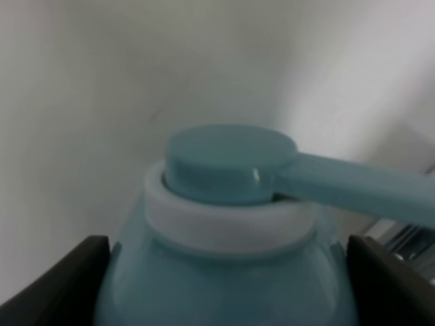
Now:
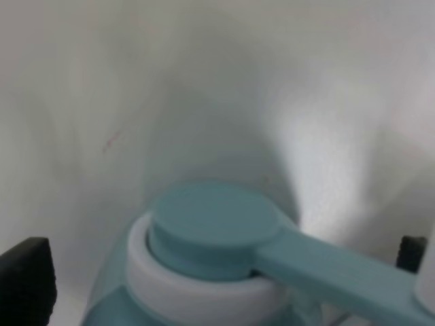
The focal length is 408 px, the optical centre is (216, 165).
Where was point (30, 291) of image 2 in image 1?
on the gripper
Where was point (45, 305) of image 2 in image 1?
on the gripper
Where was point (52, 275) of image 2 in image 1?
on the gripper
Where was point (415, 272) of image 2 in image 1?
on the gripper
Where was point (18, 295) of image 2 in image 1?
on the gripper
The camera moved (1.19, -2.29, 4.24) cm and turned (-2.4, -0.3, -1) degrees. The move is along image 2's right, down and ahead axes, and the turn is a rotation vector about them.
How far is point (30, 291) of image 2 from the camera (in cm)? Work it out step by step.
In image 1: it moves with the camera, so can't triangulate
Depth by eye ≈ 10.5 cm
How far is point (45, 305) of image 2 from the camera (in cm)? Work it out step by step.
In image 1: it moves with the camera, so can't triangulate
Depth by eye ≈ 11.4 cm
